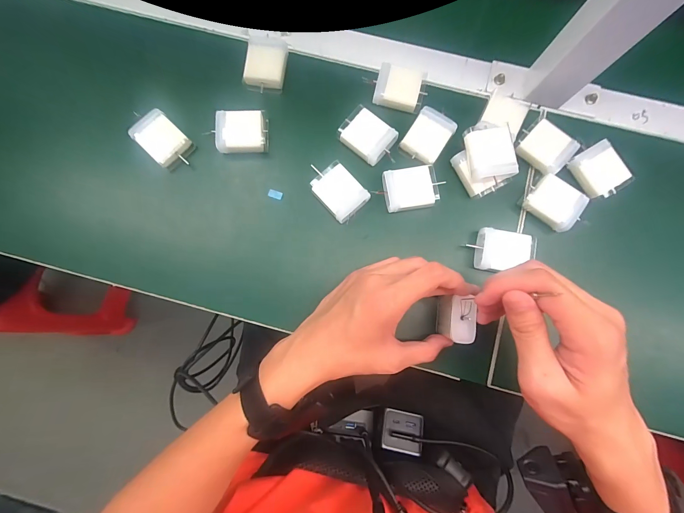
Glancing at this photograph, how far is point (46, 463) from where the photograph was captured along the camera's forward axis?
0.98 metres

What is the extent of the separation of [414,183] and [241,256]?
0.636ft

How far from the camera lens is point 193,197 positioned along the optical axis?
323mm

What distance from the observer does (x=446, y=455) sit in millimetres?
350

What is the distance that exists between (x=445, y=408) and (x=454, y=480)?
112 millimetres

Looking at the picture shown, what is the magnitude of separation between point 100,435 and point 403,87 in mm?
1470

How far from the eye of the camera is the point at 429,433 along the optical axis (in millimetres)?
428

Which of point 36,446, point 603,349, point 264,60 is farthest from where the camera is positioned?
point 36,446

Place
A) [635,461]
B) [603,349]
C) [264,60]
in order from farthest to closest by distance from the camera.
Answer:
[264,60] → [635,461] → [603,349]

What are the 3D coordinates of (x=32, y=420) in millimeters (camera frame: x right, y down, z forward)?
(-941, 500, 924)

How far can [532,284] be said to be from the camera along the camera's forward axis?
7.84 inches

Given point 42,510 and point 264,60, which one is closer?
point 264,60

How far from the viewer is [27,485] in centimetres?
95.0

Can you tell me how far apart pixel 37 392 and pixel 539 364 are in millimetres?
1311

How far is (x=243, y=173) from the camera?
0.32 meters

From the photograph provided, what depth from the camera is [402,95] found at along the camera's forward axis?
31.9 cm

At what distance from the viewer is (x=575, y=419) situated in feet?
0.65

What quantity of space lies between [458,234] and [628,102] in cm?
23.8

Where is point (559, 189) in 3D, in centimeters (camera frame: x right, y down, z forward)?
(21.7, -6.6, 30.2)

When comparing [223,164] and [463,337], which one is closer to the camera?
[463,337]

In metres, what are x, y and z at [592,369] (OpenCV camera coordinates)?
(0.151, 0.068, 0.183)

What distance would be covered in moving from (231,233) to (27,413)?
1132 mm

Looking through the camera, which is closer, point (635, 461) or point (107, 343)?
point (635, 461)
